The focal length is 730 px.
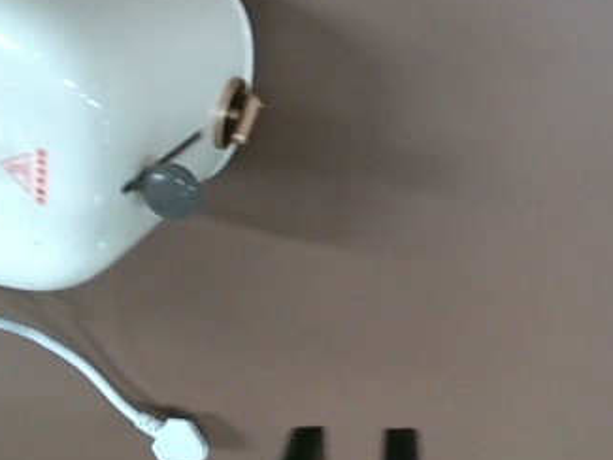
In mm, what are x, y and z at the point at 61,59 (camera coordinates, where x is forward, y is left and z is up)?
(276, 88, 63)

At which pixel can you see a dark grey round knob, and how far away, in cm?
(172,189), 30.4 cm

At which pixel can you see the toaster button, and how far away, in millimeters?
(238,112), 390 millimeters

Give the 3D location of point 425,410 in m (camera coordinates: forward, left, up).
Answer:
(0.495, -0.082, -0.123)

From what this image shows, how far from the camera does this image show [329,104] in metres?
0.418

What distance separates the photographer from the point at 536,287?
0.432m

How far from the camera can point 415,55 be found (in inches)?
15.39

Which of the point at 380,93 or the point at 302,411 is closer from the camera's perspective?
the point at 380,93

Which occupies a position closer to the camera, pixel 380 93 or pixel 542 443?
pixel 380 93

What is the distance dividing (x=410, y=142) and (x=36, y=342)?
32.1cm

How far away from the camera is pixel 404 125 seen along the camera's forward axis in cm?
41.0

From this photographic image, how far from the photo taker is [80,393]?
1.876 ft

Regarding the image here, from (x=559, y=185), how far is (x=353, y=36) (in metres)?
0.143

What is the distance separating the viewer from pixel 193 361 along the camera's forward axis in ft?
1.737

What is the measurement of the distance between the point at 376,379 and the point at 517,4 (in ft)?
0.862

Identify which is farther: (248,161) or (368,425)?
(368,425)

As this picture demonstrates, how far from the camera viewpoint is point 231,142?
400 mm

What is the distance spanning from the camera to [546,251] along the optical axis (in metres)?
0.420

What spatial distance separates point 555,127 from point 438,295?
130 mm

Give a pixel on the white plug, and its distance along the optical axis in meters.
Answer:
(180, 445), 0.542 meters
